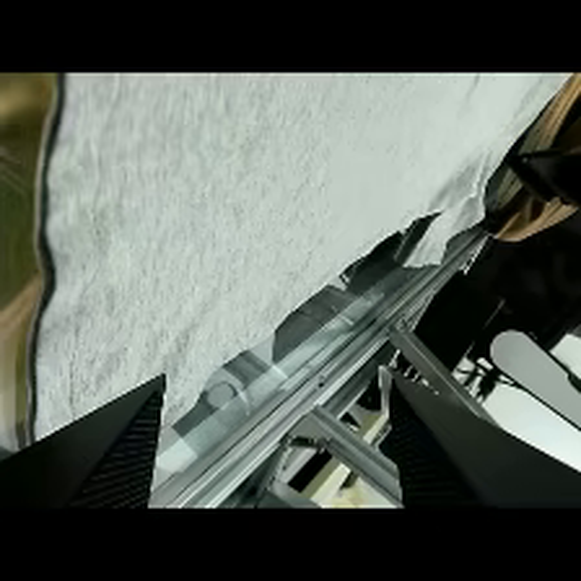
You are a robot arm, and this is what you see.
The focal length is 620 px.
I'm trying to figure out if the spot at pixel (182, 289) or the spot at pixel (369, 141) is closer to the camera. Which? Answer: From the camera's viewpoint, the closer of the spot at pixel (182, 289) and the spot at pixel (369, 141) is the spot at pixel (182, 289).
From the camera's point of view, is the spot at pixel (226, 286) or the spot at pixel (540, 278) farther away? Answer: Comparing the spot at pixel (540, 278) with the spot at pixel (226, 286), the object at greater depth is the spot at pixel (540, 278).
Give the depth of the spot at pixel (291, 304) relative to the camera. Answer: The spot at pixel (291, 304) is at a depth of 362 mm.
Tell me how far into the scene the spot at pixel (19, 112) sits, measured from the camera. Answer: The camera is separated from the spot at pixel (19, 112) by 133 mm.
